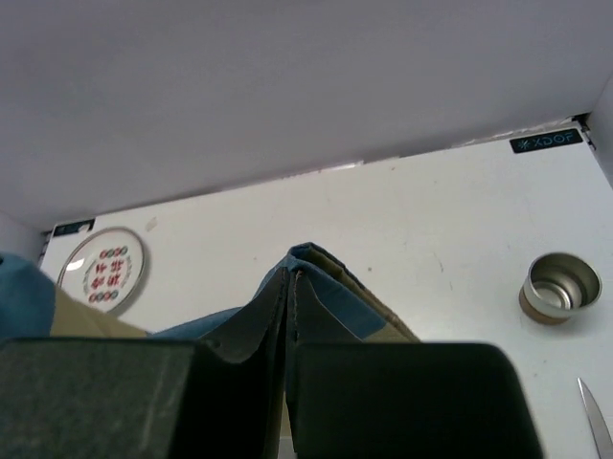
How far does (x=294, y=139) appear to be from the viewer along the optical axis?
26.59 inches

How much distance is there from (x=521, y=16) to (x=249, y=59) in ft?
1.226

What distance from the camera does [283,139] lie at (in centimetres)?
67.4

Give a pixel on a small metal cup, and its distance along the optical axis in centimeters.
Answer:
[562, 288], 50.0 centimeters

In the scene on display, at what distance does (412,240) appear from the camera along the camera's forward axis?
2.033ft

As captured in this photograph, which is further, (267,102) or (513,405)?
(267,102)

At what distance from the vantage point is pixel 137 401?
0.031 metres

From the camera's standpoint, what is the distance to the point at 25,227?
0.861m

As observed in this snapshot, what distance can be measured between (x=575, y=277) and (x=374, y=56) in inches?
15.86

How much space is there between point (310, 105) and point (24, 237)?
2.405ft

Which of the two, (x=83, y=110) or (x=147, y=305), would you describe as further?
(x=147, y=305)

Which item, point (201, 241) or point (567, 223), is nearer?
point (567, 223)

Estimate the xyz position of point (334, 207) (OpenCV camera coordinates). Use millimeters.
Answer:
(51, -50, 689)

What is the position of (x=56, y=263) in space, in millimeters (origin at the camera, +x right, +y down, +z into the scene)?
(-545, 61, 807)

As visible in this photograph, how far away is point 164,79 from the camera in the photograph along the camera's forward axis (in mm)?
555

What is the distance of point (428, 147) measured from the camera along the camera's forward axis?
70.9 centimetres

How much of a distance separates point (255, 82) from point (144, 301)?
443mm

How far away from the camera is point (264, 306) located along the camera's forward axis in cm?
10.1
